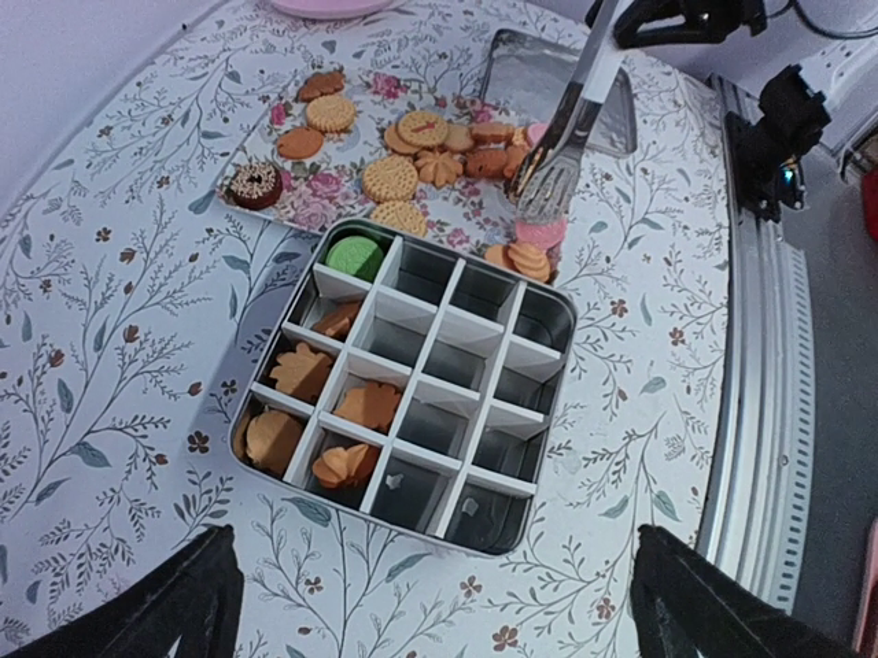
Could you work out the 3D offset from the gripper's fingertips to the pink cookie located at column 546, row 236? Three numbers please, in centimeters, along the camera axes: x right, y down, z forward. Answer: (9.2, -12.3, 28.2)
